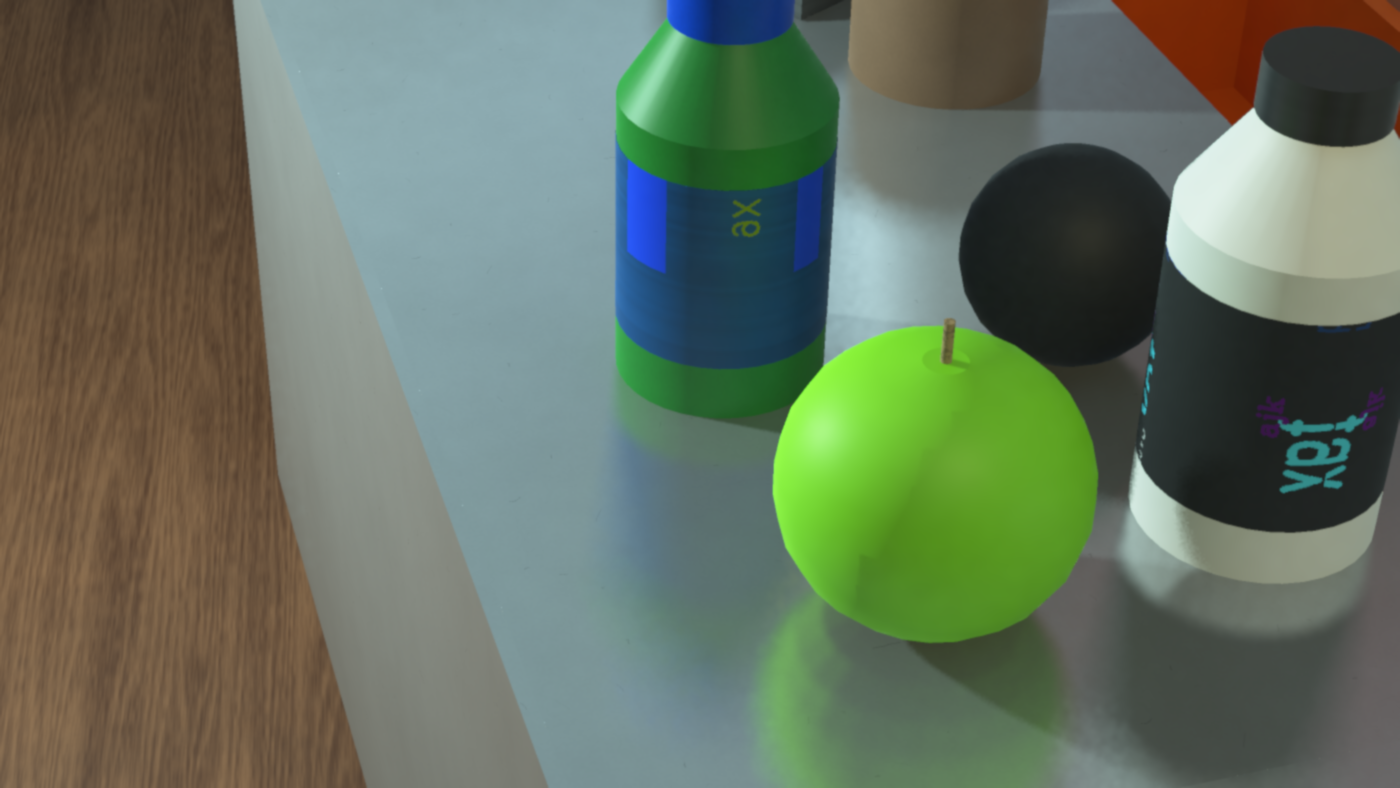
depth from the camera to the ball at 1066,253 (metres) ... 0.61
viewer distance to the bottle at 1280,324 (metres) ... 0.54
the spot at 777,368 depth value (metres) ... 0.62
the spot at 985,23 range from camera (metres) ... 0.74
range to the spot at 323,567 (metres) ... 0.90
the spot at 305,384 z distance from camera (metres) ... 0.86
